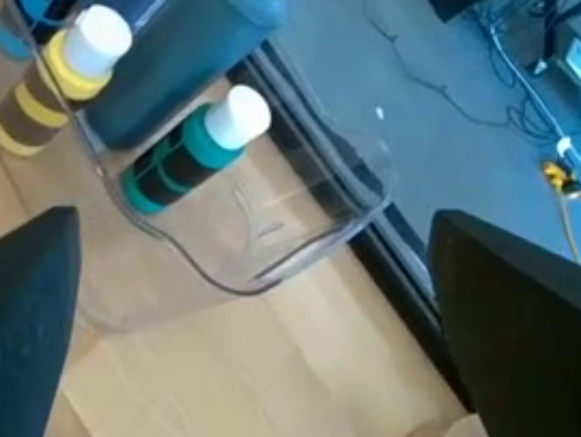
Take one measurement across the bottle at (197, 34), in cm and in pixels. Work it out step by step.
Physical span ≈ 4.3 cm
Endpoints: (169, 6), (230, 67)
Span in pixels = √((230 - 169)² + (67 - 6)²) = 86 px
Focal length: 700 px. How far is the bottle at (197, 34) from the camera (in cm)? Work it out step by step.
Depth = focal length × physical span / span in pixels = 700 × 4.3 / 86 = 35.0 cm
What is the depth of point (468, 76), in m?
2.62
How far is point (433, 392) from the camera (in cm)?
48.0
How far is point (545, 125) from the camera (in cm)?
279.4
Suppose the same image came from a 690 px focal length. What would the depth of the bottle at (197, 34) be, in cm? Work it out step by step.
Depth = focal length × physical span / span in pixels = 690 × 4.3 / 86 = 34.5 cm
